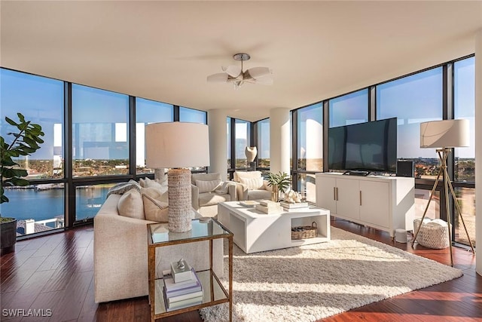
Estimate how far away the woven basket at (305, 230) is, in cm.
333.8
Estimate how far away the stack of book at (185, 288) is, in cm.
175.1
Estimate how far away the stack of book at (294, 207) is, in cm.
339.6
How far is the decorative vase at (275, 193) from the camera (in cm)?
357.8
